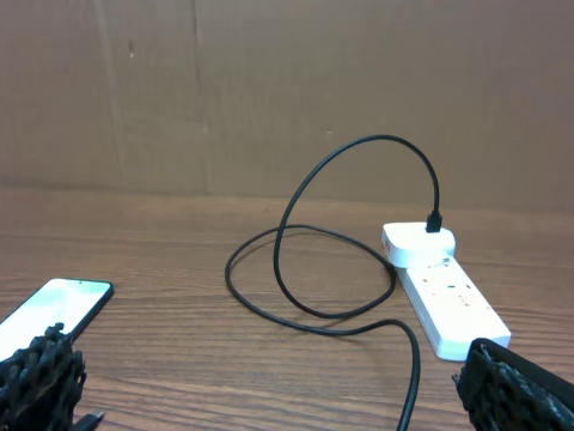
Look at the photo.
1. Which has more distance from the camera: point (520,123) or point (85,169)?
point (85,169)
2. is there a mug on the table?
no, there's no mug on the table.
3. distance from camera to point (451,169)? [mm]
585
4. From where this photo was taken, how far away is the cardboard wall @ (256,83)? [mm]
557
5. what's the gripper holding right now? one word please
nothing
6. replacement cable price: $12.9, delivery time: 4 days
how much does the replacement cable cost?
the replacement cable costs $12.9.
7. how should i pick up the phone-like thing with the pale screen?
gently, by its edges
